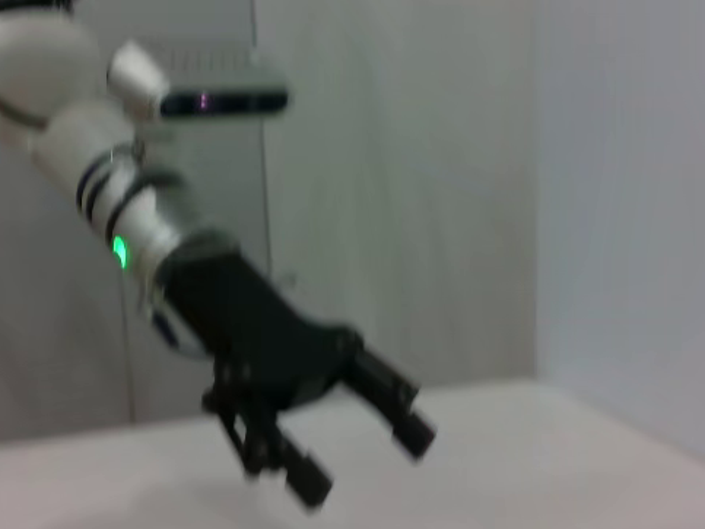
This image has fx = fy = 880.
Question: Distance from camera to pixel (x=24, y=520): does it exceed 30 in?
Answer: no

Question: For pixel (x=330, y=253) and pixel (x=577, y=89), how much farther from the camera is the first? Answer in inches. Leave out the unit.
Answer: 39.2

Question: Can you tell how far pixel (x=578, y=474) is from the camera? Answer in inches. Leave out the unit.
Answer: 27.0

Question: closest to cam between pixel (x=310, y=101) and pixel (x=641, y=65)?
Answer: pixel (x=641, y=65)

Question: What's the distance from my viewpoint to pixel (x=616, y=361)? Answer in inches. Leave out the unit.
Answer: 31.4

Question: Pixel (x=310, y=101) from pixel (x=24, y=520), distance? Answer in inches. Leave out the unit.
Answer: 52.5

